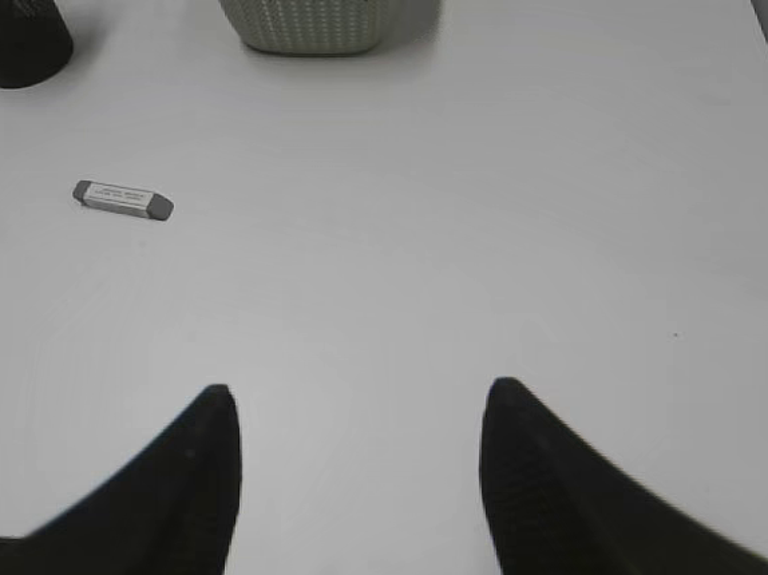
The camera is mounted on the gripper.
Find the left/right offset of the eraser relative to the tips of the gripper.
Roughly 15.3 centimeters to the left.
Looking at the wrist feed, should the fingers be moved up or down to point at the basket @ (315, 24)?
Up, in the camera frame.
Along the approach axis only, how far from the fingertips to the eraser?
Looks like 33.2 centimeters.
Give me the range from the camera to the basket.
Maybe 48.5 centimeters.
Q: lateral offset of the basket from the end effector's fingertips.
Roughly 2.7 centimeters to the left for the basket.
